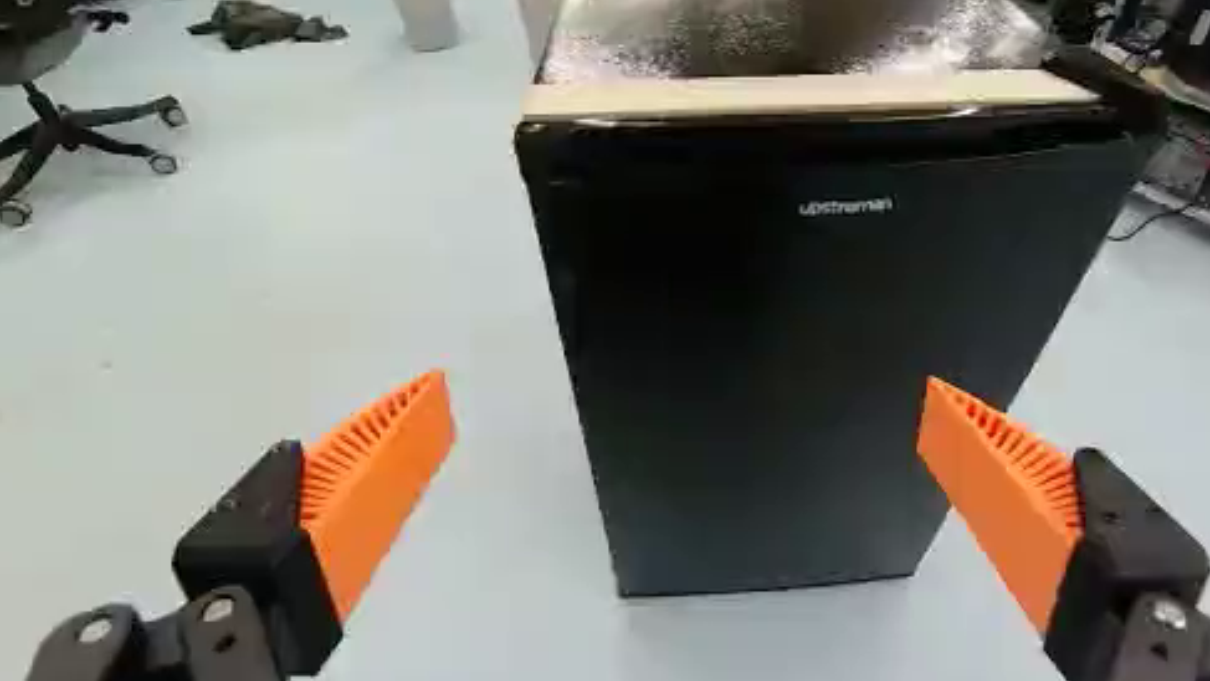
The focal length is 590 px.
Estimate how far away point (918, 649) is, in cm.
86.5
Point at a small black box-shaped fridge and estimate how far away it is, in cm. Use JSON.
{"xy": [793, 311], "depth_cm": 51.9}
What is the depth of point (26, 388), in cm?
121.4
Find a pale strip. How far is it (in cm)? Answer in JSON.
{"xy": [806, 95], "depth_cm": 44.8}
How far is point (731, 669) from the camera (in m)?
0.847
